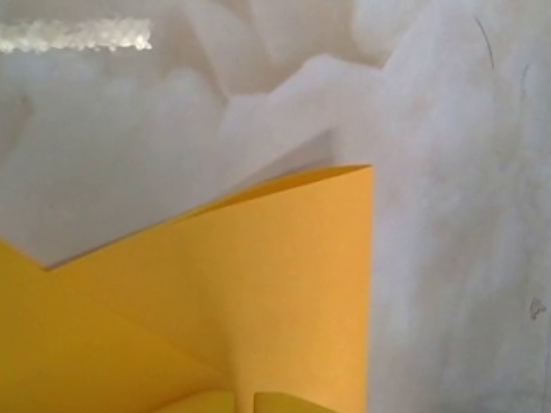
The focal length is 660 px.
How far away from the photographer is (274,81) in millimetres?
90

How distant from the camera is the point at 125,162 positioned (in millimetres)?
75

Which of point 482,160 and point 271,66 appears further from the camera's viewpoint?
point 482,160

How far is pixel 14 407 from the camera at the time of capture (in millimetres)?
68

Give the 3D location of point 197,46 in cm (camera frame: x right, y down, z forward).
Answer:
(-0.9, -1.9, 7.9)

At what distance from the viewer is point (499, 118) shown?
142 mm

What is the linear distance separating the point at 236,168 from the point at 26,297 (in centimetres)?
3.3

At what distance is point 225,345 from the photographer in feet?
0.292

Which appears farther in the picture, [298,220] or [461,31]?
[461,31]

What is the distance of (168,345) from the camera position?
8.2cm

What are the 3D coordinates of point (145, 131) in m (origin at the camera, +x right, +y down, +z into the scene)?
(-0.015, -0.009, 0.076)

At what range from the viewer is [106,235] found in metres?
0.075

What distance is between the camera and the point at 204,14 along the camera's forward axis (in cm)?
7.9

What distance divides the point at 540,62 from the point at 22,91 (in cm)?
12.4

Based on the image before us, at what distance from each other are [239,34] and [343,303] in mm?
47

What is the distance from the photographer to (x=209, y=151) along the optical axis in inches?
3.31

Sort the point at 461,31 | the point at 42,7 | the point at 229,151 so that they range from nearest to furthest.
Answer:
the point at 42,7 < the point at 229,151 < the point at 461,31

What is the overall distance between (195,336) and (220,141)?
0.082 feet

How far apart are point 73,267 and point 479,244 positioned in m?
0.102

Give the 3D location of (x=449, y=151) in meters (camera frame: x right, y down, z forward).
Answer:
(0.034, -0.011, 0.130)

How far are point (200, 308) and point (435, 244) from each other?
0.211 ft

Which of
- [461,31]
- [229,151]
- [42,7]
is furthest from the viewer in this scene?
[461,31]

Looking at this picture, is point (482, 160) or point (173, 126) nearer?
point (173, 126)
